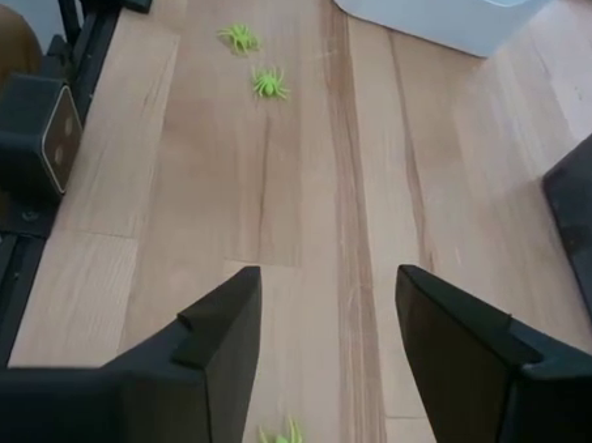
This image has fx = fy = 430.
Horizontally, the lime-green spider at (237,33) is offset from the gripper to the left.
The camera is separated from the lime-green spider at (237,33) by 33.4 cm.
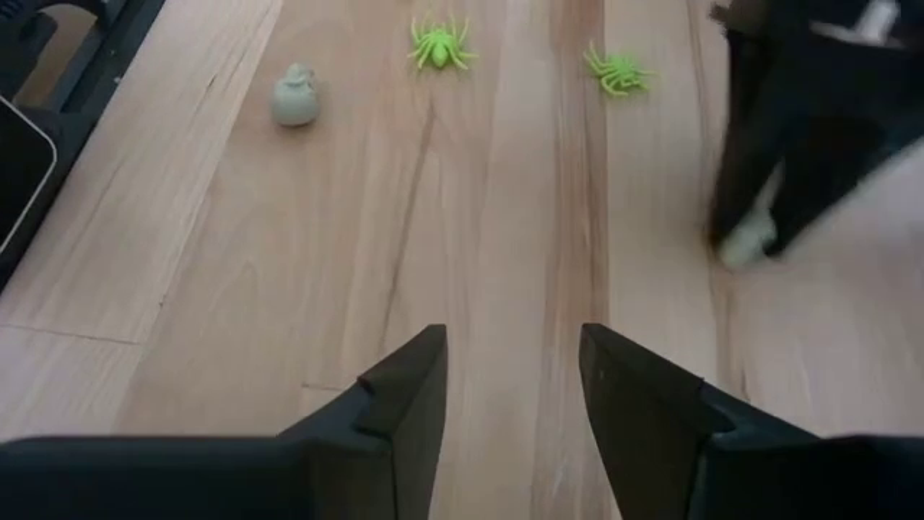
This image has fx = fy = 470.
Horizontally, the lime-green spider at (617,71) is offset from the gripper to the right.
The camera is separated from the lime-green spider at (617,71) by 20.3 cm.
